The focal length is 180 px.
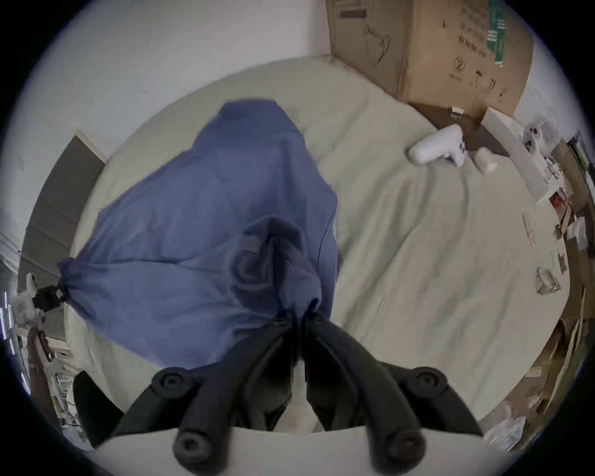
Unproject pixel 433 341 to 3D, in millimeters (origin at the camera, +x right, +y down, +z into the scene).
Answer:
(138, 105, 123)

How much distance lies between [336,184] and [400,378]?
0.200 metres

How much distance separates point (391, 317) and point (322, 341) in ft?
0.363

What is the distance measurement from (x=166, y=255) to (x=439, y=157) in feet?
1.390

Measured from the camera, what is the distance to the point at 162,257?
0.615 feet

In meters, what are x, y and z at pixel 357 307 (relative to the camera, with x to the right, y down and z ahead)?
(0.057, 0.065, 0.153)

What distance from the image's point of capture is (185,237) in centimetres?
19.3

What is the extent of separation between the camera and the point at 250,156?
217mm

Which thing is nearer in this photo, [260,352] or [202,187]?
[260,352]

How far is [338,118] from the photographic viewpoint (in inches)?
10.11

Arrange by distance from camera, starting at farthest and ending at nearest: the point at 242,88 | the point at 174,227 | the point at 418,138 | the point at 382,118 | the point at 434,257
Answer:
1. the point at 242,88
2. the point at 382,118
3. the point at 418,138
4. the point at 174,227
5. the point at 434,257

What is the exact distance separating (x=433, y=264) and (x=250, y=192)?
0.742ft

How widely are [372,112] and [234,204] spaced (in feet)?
0.975

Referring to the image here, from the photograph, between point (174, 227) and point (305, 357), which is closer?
point (305, 357)

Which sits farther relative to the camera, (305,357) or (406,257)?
(406,257)

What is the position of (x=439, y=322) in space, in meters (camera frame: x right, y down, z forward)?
(0.147, 0.087, 0.129)

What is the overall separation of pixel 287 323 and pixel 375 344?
107 millimetres

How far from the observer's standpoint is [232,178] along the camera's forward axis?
21.3cm

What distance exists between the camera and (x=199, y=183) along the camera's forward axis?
21.6 cm

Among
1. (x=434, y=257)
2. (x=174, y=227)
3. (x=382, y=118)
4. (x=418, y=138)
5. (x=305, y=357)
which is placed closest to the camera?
(x=305, y=357)

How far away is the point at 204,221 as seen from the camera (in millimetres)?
198

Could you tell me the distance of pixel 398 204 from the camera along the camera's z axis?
0.183m

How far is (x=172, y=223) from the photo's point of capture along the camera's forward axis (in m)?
0.198
